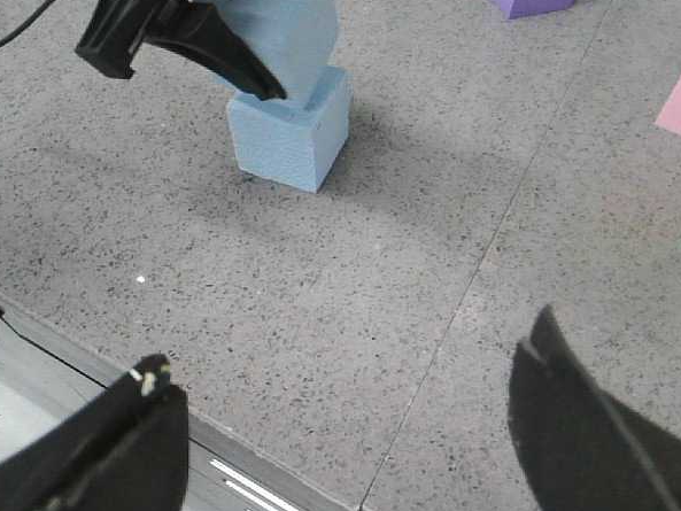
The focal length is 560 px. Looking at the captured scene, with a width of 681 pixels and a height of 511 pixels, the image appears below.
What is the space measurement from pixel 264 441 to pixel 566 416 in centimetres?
22.7

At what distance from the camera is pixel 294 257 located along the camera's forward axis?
0.357 m

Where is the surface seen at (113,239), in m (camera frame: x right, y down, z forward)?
(-0.146, -0.010, 0.363)

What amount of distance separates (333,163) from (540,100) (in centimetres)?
17.2

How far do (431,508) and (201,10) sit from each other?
0.853ft

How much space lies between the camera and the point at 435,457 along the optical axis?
11.43 inches

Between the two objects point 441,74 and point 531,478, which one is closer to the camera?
point 531,478

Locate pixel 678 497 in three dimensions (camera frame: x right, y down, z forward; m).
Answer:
(0.038, 0.027, 0.066)

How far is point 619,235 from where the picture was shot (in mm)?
367

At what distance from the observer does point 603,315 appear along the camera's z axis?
1.100 ft

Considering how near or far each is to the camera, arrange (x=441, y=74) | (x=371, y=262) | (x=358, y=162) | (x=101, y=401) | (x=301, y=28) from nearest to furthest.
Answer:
1. (x=101, y=401)
2. (x=301, y=28)
3. (x=371, y=262)
4. (x=358, y=162)
5. (x=441, y=74)

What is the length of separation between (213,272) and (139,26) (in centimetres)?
15.1

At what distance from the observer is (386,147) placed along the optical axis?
0.410 meters

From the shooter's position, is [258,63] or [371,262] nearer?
[258,63]

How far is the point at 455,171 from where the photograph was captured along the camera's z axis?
1.301 ft

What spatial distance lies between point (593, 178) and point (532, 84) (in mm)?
101

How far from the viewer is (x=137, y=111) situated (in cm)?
42.9

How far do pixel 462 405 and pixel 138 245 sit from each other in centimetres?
21.9

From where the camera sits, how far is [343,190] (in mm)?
388

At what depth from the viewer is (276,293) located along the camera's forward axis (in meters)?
0.342

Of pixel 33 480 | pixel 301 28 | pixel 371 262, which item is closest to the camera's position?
pixel 33 480

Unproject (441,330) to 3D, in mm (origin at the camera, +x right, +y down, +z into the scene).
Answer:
(58, 43, 329)
